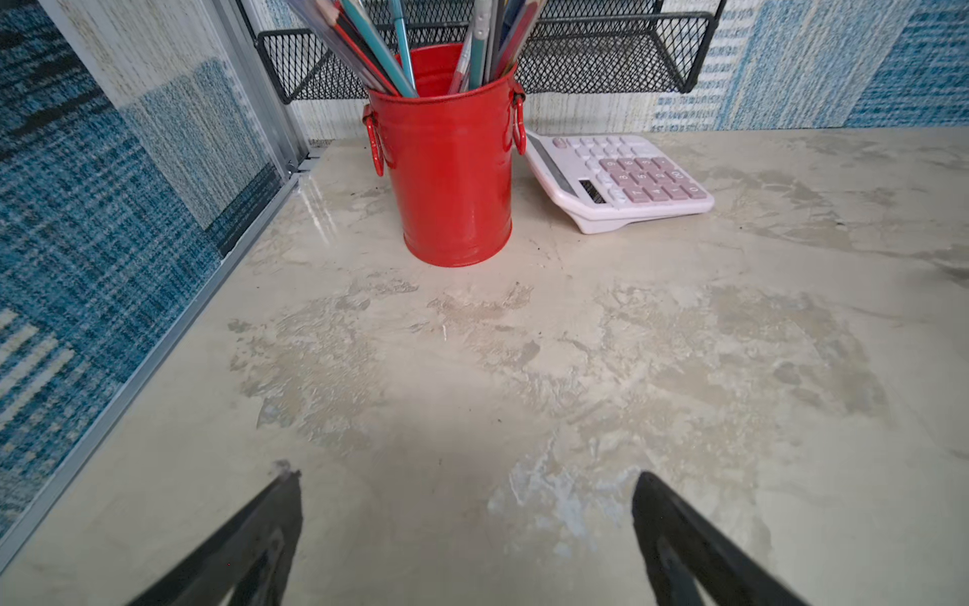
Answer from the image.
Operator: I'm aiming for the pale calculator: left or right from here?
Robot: right
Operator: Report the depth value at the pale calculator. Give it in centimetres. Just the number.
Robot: 27.2
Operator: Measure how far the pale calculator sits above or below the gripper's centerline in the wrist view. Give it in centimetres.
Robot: up: 4.2
